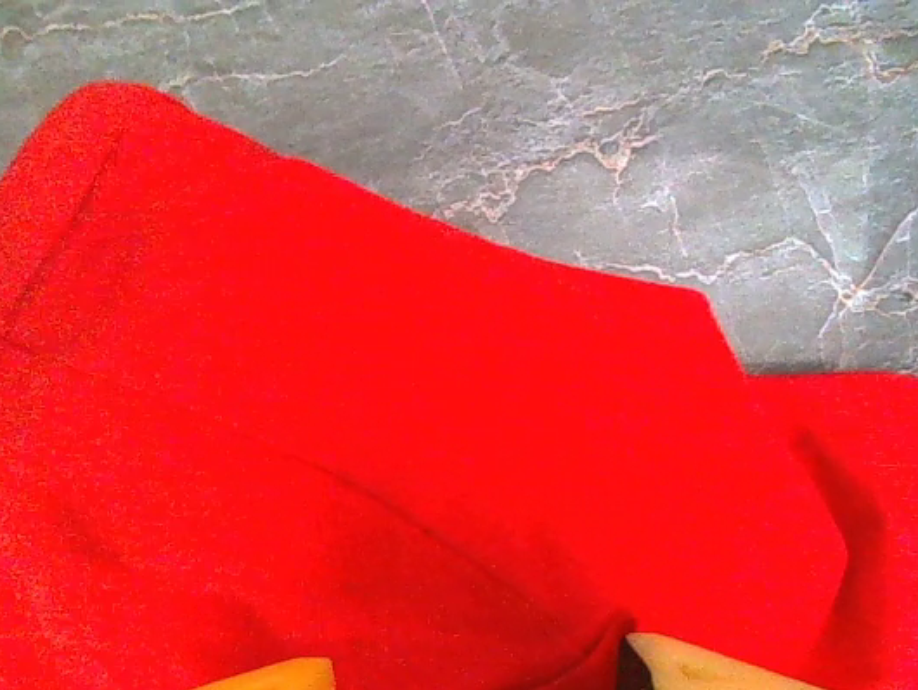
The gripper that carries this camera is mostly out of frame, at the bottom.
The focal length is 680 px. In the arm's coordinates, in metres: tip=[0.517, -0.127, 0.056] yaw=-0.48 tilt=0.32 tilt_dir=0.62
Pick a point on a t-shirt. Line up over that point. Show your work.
T-shirt: pixel (354, 399)
Spot straight below the gripper: (457, 603)
Offset right in the picture ≈ -0.016 m
Offset up in the picture ≈ 0.035 m
Picture right, in the arm's axes = (cos(yaw), sin(yaw)) = (cos(-0.48), sin(-0.48)) = (0.887, -0.462)
Picture up, in the arm's axes = (-sin(yaw), cos(yaw)) = (0.462, 0.887)
Move = offset right × picture right + offset up × picture up = -0.016 × (0.887, -0.462) + 0.035 × (0.462, 0.887) = (0.002, 0.038) m
Goal = tip + move = (0.517, -0.127) + (0.002, 0.038) = (0.519, -0.089) m
Distance to move = √(0.002² + 0.038²) = 0.038 m
Already lined up (within 0.02 m)? 0.038 ≥ 0.02, so no
